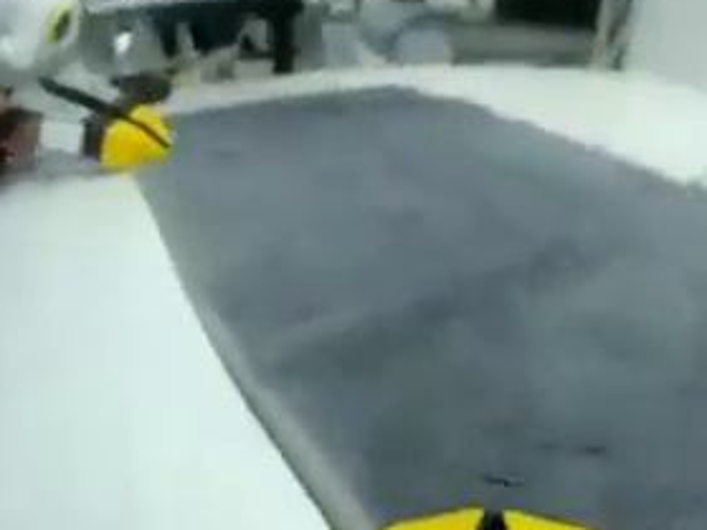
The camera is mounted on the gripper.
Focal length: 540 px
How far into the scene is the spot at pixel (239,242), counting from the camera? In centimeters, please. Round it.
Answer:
It's roughly 25 centimeters from the lens.
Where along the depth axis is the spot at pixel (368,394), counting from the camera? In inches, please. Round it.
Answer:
Roughly 6 inches.
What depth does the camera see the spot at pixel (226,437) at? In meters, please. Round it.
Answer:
0.15 meters.
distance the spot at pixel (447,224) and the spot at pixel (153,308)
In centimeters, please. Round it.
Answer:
About 15 centimeters apart.
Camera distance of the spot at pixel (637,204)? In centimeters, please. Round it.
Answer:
Estimated at 29 centimeters.
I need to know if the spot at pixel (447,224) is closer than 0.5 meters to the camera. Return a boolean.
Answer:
true
